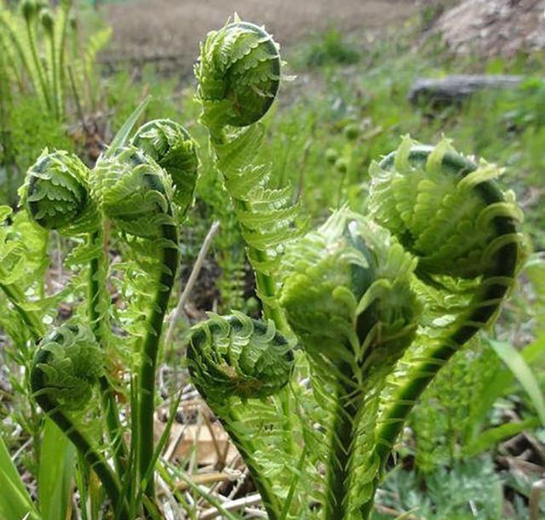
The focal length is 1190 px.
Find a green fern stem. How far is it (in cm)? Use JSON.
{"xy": [153, 352], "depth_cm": 45.5}
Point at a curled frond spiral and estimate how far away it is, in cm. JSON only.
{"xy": [238, 147], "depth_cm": 45.0}
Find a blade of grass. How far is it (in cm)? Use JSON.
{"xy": [126, 128], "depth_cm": 53.1}
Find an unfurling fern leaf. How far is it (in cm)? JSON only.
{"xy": [158, 240], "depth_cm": 42.2}
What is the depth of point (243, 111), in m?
0.44
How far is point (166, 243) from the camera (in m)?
0.42
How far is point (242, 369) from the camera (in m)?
0.42
